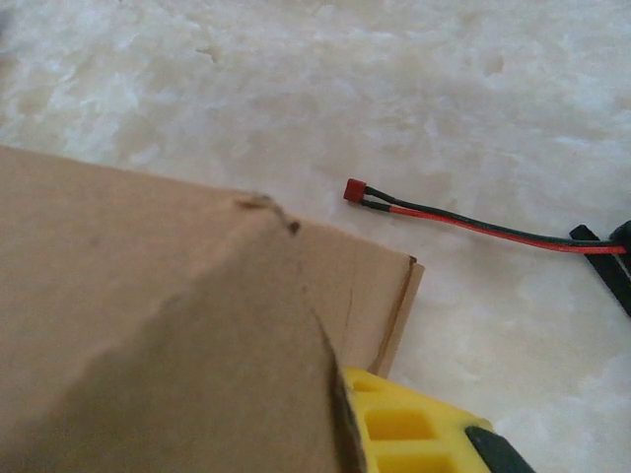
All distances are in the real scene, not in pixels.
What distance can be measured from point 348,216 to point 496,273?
0.302ft

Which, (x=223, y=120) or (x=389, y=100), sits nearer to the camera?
(x=389, y=100)

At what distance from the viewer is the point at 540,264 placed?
210 mm

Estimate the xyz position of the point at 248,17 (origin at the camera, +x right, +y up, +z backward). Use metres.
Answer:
(-0.058, 0.194, -0.334)

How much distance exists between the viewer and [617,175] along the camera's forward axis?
0.713 feet

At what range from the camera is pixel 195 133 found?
300 mm

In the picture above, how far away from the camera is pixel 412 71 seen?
0.901ft

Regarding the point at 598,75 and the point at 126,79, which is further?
the point at 126,79

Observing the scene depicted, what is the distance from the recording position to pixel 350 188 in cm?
24.3

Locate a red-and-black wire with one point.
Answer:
[463, 222]

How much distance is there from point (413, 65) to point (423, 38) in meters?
0.03

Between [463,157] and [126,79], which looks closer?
[463,157]

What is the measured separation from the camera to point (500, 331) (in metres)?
0.20

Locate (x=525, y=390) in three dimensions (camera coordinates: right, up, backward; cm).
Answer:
(10.5, -7.5, -19.1)

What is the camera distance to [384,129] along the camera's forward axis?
263mm

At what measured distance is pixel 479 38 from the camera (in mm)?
272

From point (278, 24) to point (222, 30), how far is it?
5.2cm

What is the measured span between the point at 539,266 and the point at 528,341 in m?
0.04
